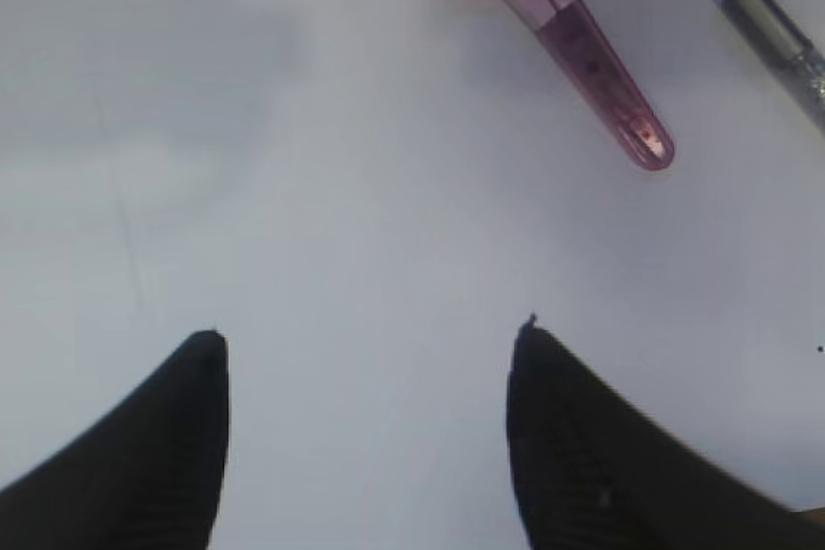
Input: For alignment with the silver glue pen, how much vertical motion in the tool frame does the gripper need?
(A) down by 1.1 inches (B) up by 1.1 inches
Output: B
Input: How far forward along the gripper's pointing direction does the pink scissors sit relative to the gripper's fingertips?
(A) 3.0 inches (B) 8.5 inches (C) 6.0 inches (D) 4.2 inches
Output: C
Input: How far is the pink scissors from the tool's pointing line, up or down, in the wrist camera image?
(A) down by 1.7 inches (B) up by 1.7 inches
Output: B
Input: Tell me how much farther the gripper must advance to line up with the silver glue pen.
(A) 3.6 inches (B) 6.0 inches (C) 10.0 inches
Output: B
